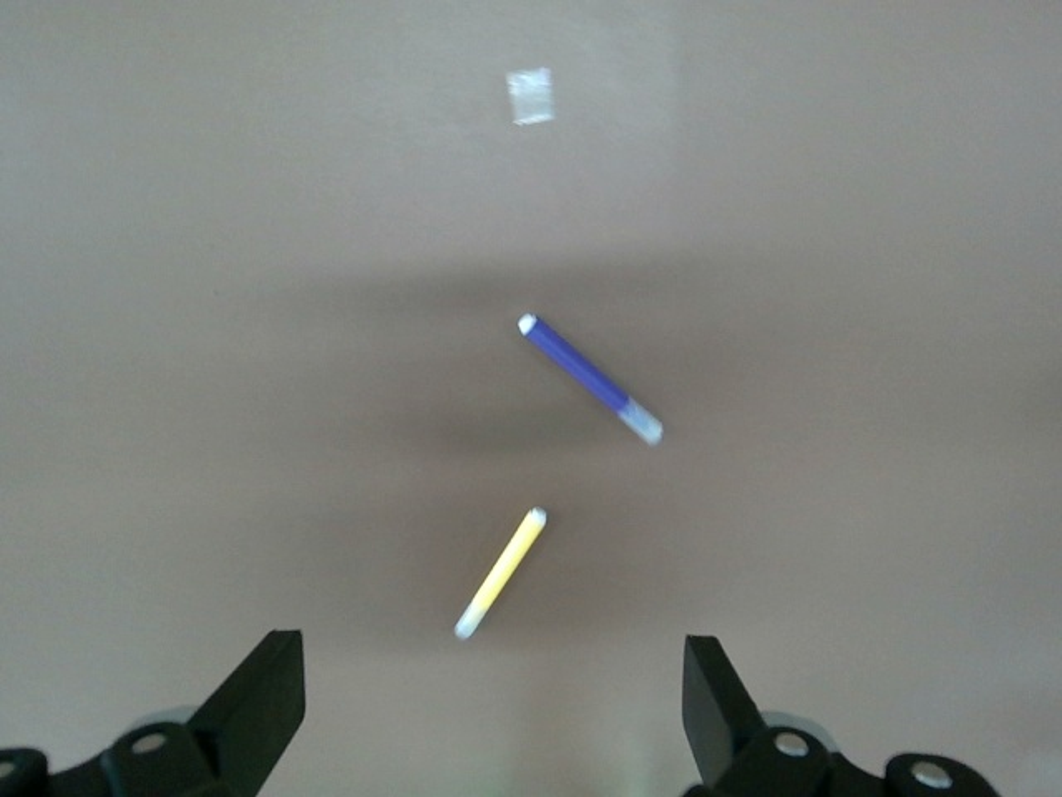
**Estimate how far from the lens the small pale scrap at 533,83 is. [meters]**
Approx. 0.401 meters.

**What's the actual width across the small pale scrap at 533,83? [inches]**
Approx. 1.0 inches.

